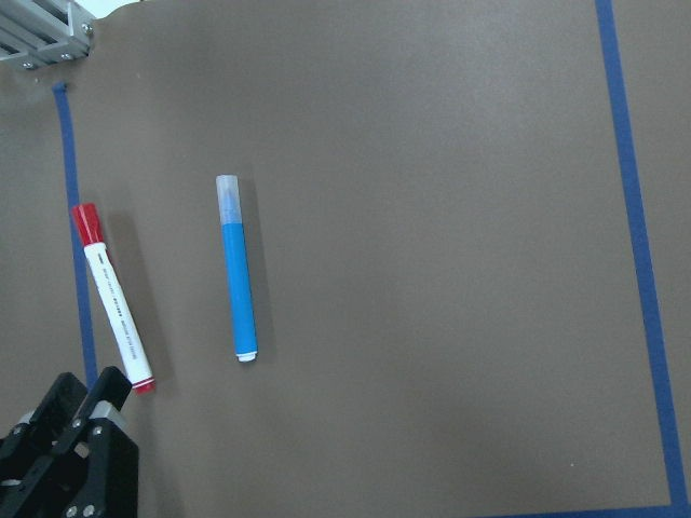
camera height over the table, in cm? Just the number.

34.7

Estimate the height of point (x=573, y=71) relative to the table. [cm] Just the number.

0.0

